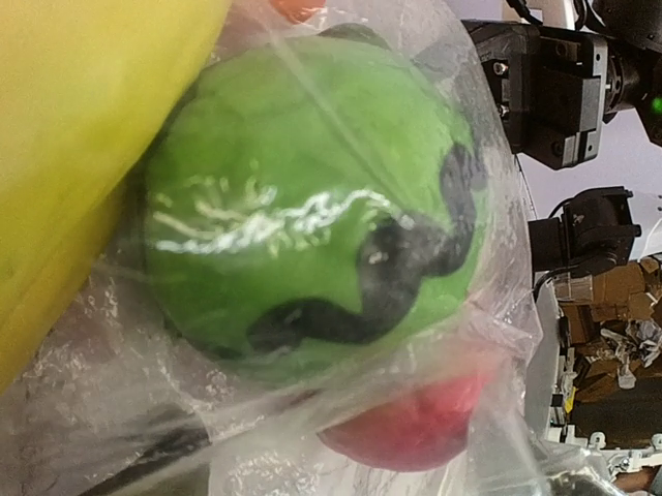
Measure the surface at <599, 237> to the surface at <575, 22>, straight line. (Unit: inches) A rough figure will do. The surface at <599, 237> and the surface at <575, 22> are 10 inches apart.
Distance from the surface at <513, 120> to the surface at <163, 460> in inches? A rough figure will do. The surface at <163, 460> and the surface at <513, 120> are 7 inches apart.
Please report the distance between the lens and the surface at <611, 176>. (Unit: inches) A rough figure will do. Relative to the camera, the surface at <611, 176> sits at a depth of 18 inches.
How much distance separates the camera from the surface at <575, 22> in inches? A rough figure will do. Looking through the camera, the surface at <575, 22> is about 5 inches away.
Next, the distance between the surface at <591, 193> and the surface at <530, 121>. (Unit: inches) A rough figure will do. The estimated distance from the surface at <530, 121> to the surface at <591, 193> is 10 inches.
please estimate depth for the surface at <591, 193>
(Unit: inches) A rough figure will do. From where the picture was taken, the surface at <591, 193> is about 12 inches away.
